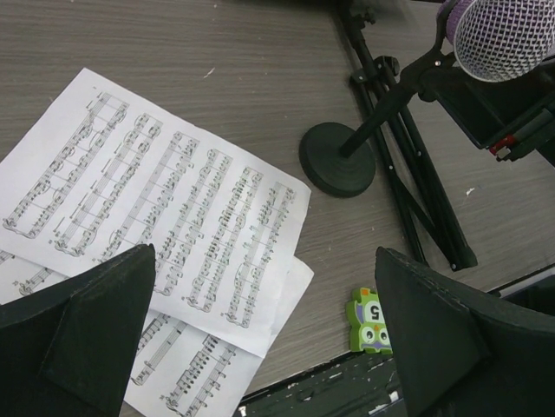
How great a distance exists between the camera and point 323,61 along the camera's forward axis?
22.65 inches

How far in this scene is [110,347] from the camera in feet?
0.347

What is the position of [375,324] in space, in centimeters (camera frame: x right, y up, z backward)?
(10.9, -12.9, -41.8)

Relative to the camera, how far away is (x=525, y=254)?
0.609 m

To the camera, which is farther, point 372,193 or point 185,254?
point 372,193

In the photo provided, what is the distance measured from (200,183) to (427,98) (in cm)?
24.1

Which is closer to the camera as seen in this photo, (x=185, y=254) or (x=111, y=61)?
(x=185, y=254)

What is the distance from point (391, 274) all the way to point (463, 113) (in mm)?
241

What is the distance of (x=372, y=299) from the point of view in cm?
42.9

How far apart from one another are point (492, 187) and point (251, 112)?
0.437m

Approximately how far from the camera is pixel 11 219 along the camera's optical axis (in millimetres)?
320

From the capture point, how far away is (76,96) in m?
0.386

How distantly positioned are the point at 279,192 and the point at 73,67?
265 millimetres

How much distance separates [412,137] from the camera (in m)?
0.525

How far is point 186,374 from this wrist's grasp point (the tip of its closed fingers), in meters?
0.237

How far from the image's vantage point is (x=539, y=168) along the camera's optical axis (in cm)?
72.6

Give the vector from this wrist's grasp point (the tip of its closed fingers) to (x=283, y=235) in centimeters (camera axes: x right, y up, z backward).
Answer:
(1.2, -1.2, -27.6)

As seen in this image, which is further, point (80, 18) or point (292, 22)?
point (292, 22)

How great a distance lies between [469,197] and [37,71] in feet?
2.006

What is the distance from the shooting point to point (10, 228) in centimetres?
31.7

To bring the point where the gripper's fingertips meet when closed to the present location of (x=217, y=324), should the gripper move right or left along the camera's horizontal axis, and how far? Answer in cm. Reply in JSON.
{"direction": "left", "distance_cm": 5.1}

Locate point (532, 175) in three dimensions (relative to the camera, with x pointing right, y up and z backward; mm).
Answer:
(480, 63, -707)

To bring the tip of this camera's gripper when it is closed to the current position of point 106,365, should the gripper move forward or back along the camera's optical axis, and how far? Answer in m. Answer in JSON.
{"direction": "back", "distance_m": 0.046}

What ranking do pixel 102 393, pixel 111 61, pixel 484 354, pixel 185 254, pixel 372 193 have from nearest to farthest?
pixel 484 354, pixel 102 393, pixel 185 254, pixel 111 61, pixel 372 193

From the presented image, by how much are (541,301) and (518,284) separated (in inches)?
1.88

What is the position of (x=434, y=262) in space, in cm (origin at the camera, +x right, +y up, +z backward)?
(21.3, -7.4, -51.2)

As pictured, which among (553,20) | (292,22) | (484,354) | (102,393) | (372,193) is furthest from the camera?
(292,22)
